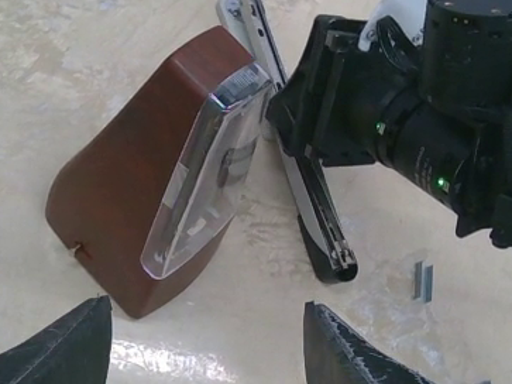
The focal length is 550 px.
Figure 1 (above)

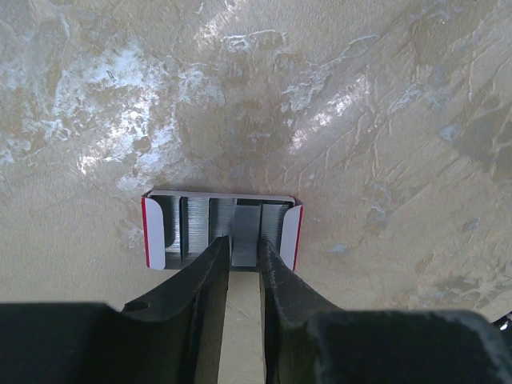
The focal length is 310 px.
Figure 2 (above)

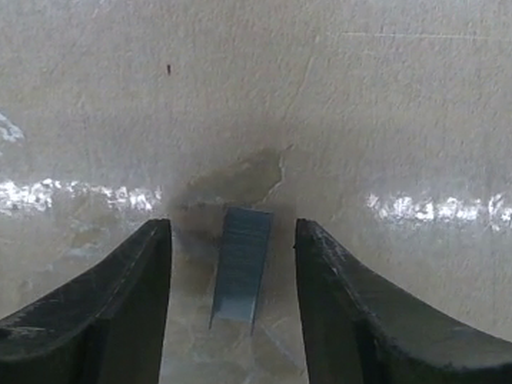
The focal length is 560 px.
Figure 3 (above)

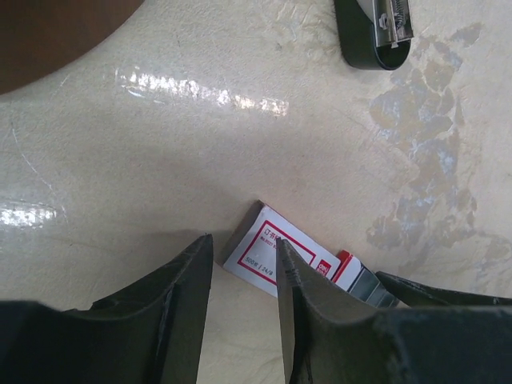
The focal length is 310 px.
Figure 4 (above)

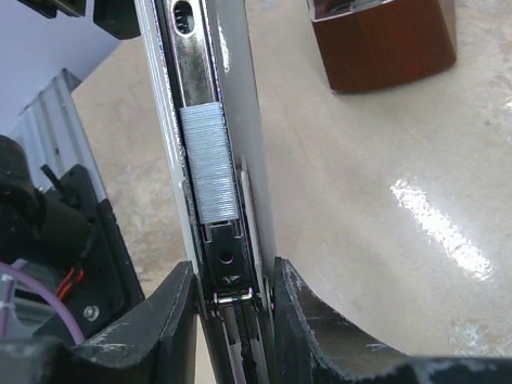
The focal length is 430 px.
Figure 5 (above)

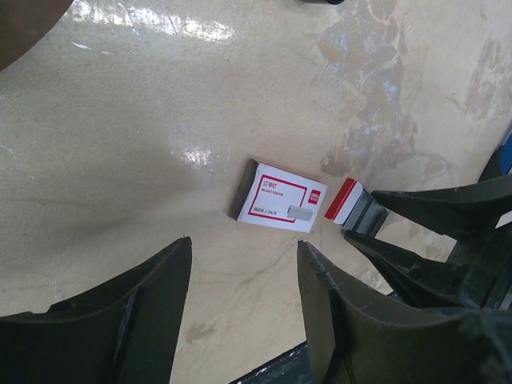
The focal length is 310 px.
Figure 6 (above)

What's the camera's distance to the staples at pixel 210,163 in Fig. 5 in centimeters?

12.9 centimetres

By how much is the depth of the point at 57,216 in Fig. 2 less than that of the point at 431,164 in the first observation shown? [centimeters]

15.8 centimetres

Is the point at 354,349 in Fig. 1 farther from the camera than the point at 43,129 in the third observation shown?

No

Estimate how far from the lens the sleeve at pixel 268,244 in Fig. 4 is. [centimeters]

16.6 centimetres

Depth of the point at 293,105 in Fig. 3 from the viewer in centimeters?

14.9 centimetres

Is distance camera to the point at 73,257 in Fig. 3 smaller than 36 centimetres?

Yes

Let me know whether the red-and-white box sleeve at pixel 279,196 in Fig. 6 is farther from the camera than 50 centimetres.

No

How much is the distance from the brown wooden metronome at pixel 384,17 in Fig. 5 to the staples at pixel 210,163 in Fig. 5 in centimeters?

21.1 centimetres

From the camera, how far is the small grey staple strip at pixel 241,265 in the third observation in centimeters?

15.7 centimetres

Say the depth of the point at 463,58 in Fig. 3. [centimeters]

14.3 centimetres

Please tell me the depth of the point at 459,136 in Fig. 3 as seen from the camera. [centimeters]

15.0 centimetres

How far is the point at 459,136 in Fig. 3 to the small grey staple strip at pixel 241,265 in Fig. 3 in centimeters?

6.8 centimetres

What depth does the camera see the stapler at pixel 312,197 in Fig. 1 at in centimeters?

45.3 centimetres

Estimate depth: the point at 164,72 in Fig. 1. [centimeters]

23.3 centimetres

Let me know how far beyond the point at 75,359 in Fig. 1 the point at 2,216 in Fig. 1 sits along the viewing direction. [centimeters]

25.7 centimetres

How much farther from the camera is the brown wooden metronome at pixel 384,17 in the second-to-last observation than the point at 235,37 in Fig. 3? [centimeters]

14.1 centimetres

